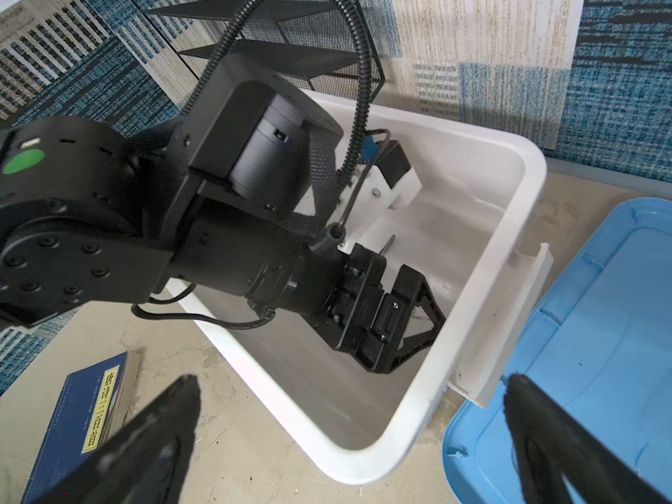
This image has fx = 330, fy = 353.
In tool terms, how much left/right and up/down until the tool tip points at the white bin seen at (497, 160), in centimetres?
11.5 cm right and 0.7 cm up should do it.
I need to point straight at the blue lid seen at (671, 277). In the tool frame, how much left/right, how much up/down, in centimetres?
The alignment correction needed for the blue lid seen at (671, 277) in the gripper frame is 29.9 cm right and 10.0 cm down.
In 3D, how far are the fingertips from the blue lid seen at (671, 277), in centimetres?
Around 36.3 cm, I'd say.
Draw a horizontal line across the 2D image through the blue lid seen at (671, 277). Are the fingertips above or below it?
In the 2D image, the fingertips are below the blue lid seen at (671, 277).
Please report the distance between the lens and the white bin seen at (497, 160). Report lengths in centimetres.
The depth is 25.3 cm.
